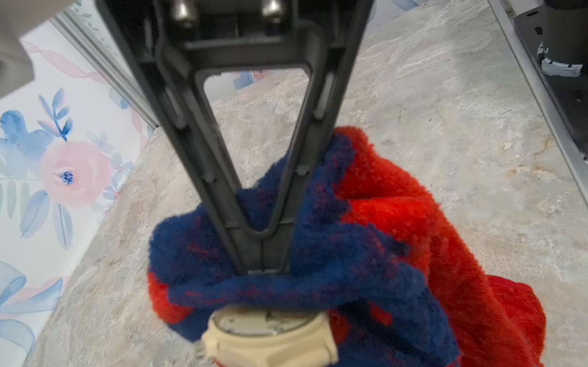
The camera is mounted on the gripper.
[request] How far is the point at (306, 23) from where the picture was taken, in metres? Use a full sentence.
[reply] Seen from the camera, the point at (306, 23) lies at a depth of 0.079 metres.
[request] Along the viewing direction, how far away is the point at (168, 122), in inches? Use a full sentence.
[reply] Along the camera's viewing axis, the point at (168, 122) is 3.2 inches out.
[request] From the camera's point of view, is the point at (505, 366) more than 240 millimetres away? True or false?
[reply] false
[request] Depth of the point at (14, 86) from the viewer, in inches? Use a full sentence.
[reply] The point at (14, 86) is at a depth of 4.3 inches.
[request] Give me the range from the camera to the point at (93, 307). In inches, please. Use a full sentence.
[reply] Measured from the camera, the point at (93, 307) is 18.4 inches away.
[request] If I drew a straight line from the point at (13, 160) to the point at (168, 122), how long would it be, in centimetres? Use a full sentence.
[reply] The point at (13, 160) and the point at (168, 122) sit about 65.4 centimetres from each other.
